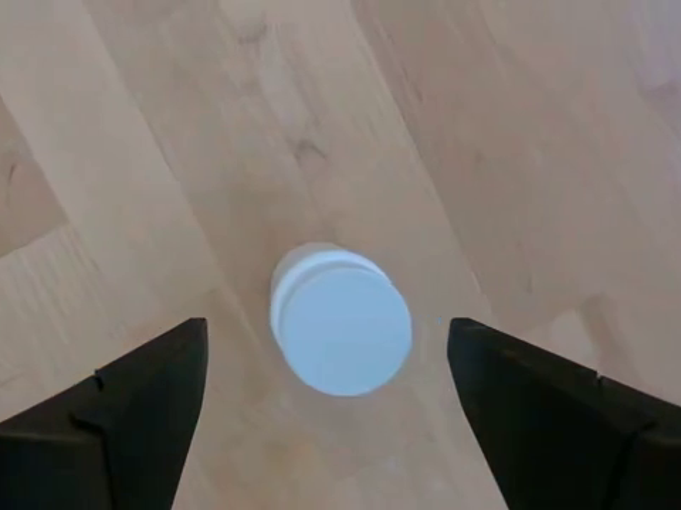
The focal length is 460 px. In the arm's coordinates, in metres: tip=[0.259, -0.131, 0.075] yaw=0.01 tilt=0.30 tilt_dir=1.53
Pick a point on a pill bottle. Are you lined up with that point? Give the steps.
Pill bottle: pixel (339, 322)
Spot straight below the gripper: (322, 327)
Error right in the picture: about 0.005 m
Error up in the picture: about 0.001 m
Picture right, in the arm's axes = (cos(yaw), sin(yaw)) = (cos(0.01), sin(0.01)) = (1.000, 0.010)
Picture up, in the arm's axes = (-sin(yaw), cos(yaw)) = (-0.010, 1.000)
Move = error right * picture right + error up * picture up = 0.005 * (1.000, 0.010) + 0.001 * (-0.010, 1.000) = (0.005, 0.001) m
Target = tip + move = (0.259, -0.131) + (0.005, 0.001) = (0.264, -0.130) m
Length of the move = sqrt(0.005^2 + 0.001^2) = 0.005 m
Lined up (within 0.02 m)? 0.005 < 0.02, so yes
